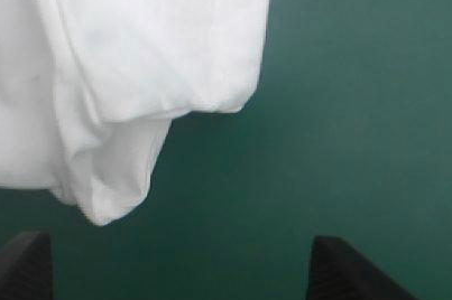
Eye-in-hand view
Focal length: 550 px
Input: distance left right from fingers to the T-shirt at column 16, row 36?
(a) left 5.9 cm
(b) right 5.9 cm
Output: (a) left 5.9 cm
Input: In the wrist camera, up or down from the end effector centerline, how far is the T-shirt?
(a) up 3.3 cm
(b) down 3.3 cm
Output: (a) up 3.3 cm
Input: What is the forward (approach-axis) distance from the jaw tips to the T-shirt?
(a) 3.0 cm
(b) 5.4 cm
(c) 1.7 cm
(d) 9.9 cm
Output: (d) 9.9 cm
